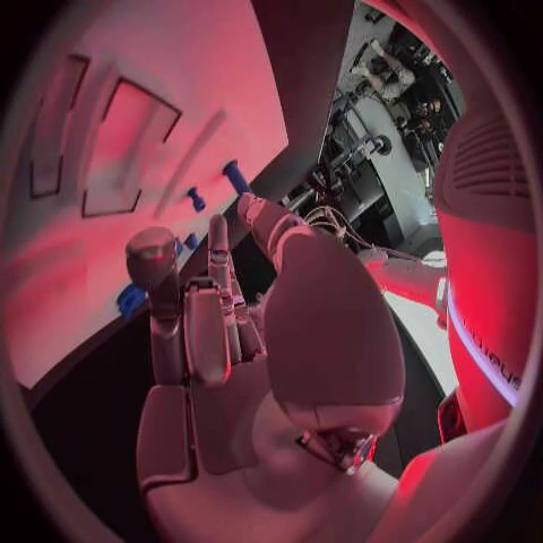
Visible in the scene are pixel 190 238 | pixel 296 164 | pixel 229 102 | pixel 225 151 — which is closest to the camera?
pixel 229 102

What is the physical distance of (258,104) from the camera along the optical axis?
111 mm

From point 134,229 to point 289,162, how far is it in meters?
0.319

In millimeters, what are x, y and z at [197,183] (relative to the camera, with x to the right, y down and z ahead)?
(-75, -75, 143)

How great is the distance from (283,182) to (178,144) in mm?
398

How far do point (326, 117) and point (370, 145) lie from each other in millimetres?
1305

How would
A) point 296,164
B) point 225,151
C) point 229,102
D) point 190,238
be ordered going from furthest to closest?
point 296,164 → point 190,238 → point 225,151 → point 229,102

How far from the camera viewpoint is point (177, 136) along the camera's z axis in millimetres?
80

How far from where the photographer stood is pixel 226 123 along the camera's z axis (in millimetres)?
107

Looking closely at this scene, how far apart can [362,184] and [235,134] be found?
1426mm

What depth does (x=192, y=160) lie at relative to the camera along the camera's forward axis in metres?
0.111

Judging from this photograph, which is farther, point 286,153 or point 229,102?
point 286,153

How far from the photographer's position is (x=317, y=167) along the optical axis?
0.583 metres

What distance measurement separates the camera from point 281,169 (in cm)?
32.1

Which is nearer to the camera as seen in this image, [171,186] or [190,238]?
[171,186]

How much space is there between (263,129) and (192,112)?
0.099 m

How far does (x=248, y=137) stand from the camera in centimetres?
14.5

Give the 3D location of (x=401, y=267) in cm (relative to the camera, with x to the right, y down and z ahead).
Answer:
(38.5, -0.8, 33.8)

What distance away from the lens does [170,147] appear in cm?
8.1

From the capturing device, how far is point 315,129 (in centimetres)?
24.7

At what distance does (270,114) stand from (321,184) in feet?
1.772

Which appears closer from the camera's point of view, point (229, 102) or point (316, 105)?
point (229, 102)

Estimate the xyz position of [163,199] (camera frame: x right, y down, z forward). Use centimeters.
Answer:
(-10.0, -5.5, 12.1)
